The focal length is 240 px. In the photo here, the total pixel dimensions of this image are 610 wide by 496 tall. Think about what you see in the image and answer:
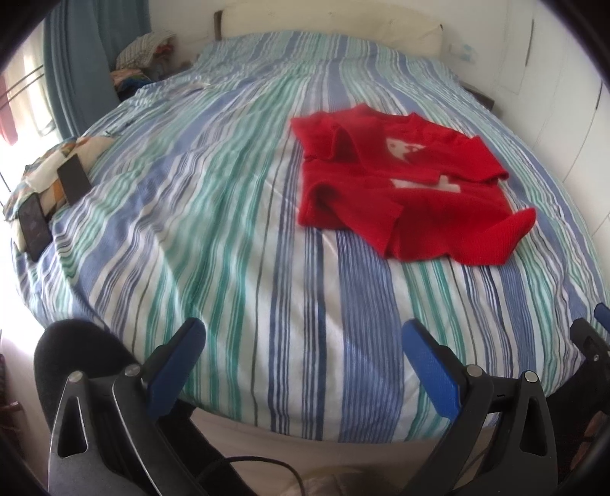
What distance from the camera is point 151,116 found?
513 millimetres

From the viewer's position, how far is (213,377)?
0.162 m

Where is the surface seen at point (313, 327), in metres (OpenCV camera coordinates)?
(0.010, 0.061, 0.183)

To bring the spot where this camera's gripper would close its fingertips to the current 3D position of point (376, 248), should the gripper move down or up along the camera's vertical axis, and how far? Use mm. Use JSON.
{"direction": "up", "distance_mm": 38}

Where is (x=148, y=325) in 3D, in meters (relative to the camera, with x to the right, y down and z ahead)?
(-0.139, 0.066, 0.173)

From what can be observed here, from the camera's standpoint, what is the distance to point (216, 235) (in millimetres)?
239

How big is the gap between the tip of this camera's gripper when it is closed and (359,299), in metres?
0.085

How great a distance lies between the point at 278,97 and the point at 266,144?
277 millimetres

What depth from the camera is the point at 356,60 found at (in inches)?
37.76

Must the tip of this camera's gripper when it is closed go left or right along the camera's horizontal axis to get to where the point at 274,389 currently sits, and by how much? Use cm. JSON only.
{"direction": "left", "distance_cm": 2.2}

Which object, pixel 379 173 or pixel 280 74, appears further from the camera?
pixel 280 74

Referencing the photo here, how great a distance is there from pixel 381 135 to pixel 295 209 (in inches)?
7.06

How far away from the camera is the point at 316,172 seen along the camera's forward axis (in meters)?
0.301

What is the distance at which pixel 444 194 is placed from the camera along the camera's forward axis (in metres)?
0.241

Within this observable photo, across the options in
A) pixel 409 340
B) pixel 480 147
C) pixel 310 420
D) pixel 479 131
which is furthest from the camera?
pixel 479 131

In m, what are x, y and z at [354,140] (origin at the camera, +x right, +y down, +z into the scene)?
(0.069, -0.148, 0.281)

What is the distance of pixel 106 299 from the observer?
0.178 metres

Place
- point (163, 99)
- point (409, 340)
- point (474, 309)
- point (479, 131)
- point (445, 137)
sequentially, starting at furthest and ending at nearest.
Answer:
point (163, 99), point (479, 131), point (445, 137), point (474, 309), point (409, 340)

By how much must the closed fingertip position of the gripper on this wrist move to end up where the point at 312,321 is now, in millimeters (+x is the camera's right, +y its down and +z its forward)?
(9, 21, 56)

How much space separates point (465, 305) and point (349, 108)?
1.512 feet

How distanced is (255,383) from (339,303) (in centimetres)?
9.7

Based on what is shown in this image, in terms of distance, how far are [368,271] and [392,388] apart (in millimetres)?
110

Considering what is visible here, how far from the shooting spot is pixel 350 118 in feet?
1.324

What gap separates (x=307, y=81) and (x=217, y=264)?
69.0 centimetres

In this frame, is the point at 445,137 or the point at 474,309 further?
the point at 445,137

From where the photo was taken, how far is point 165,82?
81.8 centimetres
